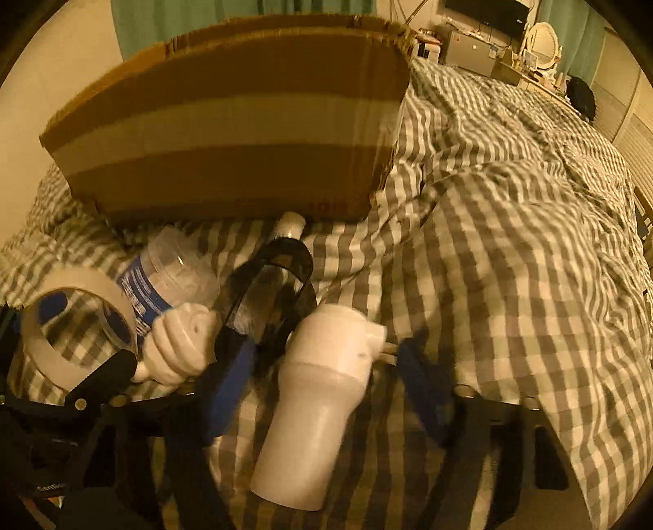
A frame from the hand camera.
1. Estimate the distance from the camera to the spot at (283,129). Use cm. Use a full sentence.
From the lens, the spot at (283,129) is about 11.7 centimetres away.
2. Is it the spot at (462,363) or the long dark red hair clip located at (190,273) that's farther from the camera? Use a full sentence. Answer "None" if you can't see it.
None
